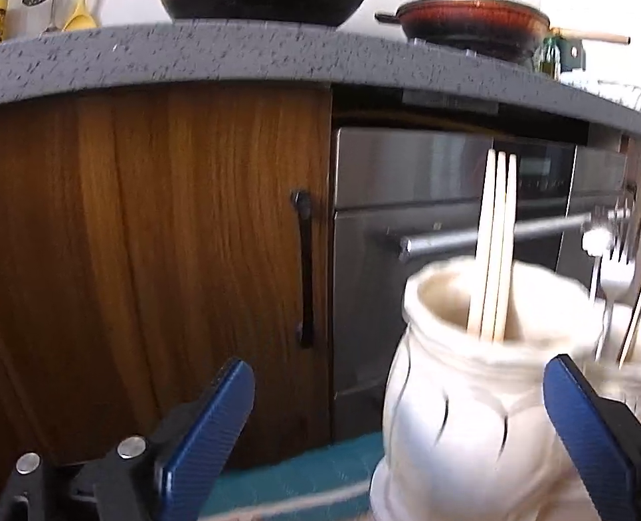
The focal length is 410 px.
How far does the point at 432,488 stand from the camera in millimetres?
150

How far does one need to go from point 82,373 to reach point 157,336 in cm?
8.4

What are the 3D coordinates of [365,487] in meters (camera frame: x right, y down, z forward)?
(0.023, 0.145, 0.232)

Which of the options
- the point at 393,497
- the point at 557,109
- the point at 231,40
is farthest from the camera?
the point at 557,109

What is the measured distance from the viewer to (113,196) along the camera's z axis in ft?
0.943

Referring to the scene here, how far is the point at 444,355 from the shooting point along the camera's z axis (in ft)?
0.448

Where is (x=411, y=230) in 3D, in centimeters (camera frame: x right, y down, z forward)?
(9.4, -3.2, 41.7)

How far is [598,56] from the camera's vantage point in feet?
2.991

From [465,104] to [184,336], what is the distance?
47.7cm

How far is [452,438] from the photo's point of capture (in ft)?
0.450

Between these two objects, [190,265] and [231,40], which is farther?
[190,265]

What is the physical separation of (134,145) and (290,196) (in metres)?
0.140

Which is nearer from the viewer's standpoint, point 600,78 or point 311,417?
point 311,417

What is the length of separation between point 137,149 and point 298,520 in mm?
276

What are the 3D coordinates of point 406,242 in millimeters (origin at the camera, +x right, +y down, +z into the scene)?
(78, -17, 370)

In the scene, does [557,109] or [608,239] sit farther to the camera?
[557,109]

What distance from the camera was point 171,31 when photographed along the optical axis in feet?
0.786

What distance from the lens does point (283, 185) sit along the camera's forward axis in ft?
1.132

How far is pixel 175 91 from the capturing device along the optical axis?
28.1 cm

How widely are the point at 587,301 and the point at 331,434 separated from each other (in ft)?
1.267

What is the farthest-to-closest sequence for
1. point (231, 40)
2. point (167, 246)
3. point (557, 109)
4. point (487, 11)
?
point (487, 11) > point (557, 109) > point (167, 246) > point (231, 40)

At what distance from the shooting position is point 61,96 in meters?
0.240

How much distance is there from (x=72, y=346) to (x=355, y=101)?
0.371 m
